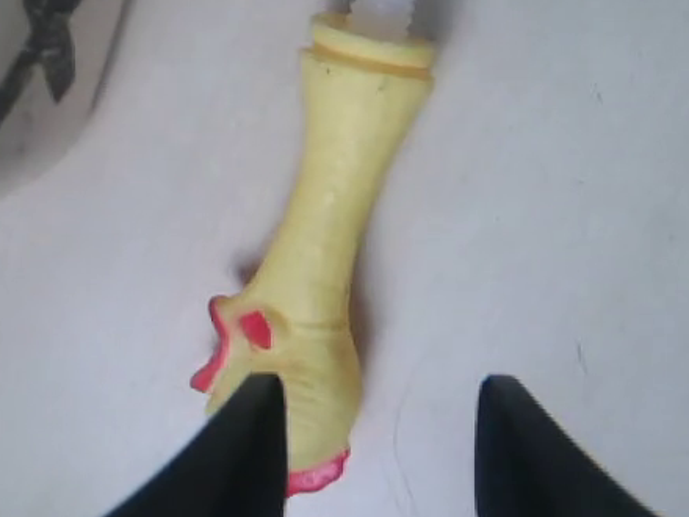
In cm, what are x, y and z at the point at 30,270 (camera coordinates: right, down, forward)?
(-10.7, 0.4, 27.1)

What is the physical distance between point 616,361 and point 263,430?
0.180m

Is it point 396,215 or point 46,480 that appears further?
point 46,480

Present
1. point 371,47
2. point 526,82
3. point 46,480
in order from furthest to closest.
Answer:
point 46,480 > point 526,82 > point 371,47

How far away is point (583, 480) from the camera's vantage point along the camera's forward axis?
0.283 feet

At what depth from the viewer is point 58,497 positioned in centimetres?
29.8

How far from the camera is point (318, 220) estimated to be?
0.716 feet

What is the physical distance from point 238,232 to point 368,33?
8.6 centimetres

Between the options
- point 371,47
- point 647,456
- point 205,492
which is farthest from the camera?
point 647,456

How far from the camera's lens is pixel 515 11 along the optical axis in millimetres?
222

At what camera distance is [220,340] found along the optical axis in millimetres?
247

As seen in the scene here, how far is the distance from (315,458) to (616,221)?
0.392 feet

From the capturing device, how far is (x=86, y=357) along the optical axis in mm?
278

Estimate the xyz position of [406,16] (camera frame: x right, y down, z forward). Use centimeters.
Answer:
(1.7, -6.6, 20.8)

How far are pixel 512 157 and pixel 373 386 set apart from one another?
0.299 feet

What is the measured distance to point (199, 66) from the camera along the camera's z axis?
9.47 inches

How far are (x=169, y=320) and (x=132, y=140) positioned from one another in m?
0.063

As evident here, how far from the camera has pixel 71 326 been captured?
0.903 ft

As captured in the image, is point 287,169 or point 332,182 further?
point 287,169

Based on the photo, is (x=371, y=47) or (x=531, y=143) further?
(x=531, y=143)

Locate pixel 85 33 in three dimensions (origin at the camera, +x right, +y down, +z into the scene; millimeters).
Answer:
(-73, -63, 219)

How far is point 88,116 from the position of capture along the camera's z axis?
0.825 ft

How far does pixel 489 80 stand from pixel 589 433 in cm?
12.2
